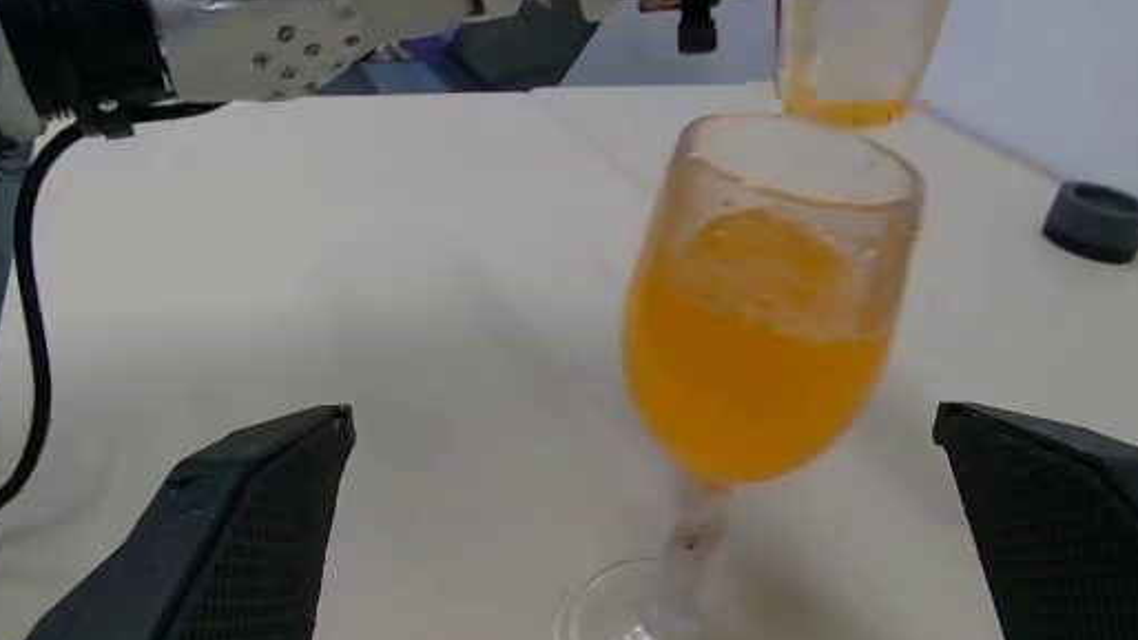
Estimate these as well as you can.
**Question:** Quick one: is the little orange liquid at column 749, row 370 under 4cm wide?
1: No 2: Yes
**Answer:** 1

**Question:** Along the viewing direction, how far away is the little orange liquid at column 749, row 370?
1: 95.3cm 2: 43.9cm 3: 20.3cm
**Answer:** 3

